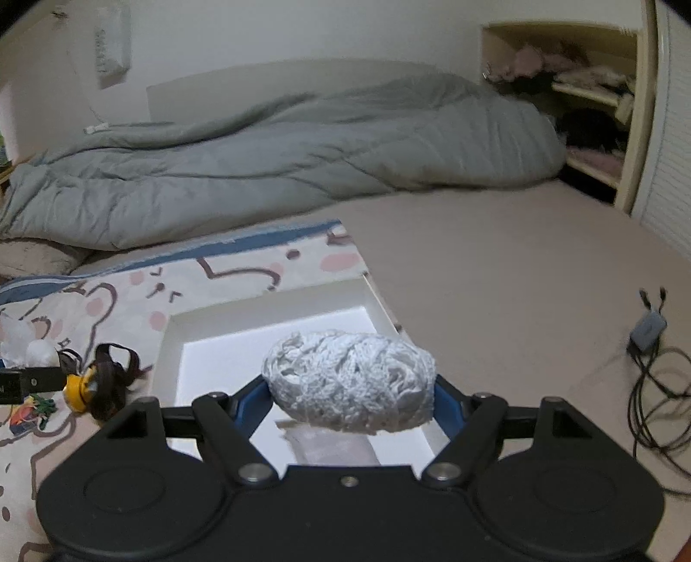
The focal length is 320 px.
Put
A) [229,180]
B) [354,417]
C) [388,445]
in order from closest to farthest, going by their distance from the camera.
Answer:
[354,417] → [388,445] → [229,180]

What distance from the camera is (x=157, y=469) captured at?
49mm

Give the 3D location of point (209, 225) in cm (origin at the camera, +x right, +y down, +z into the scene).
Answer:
(-31.9, -16.6, 66.0)

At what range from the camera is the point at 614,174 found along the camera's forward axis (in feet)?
2.34

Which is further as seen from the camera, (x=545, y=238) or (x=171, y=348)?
(x=545, y=238)

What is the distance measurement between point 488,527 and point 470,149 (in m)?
0.92

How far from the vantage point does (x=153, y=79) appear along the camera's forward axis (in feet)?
2.61

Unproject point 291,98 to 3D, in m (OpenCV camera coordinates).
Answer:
(-0.202, -0.667, 0.906)

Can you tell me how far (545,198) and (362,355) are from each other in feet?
3.00

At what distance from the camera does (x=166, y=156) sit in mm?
711

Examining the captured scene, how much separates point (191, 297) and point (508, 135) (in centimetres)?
94.3

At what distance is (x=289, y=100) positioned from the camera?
90.7cm

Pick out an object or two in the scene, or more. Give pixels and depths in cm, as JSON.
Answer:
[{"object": "white tray", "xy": [207, 320], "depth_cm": 38.8}]

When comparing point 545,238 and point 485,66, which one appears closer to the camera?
point 545,238

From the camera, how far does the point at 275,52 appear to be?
0.88 meters

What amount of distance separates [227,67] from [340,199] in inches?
28.58

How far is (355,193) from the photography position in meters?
0.76

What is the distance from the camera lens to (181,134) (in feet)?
2.56
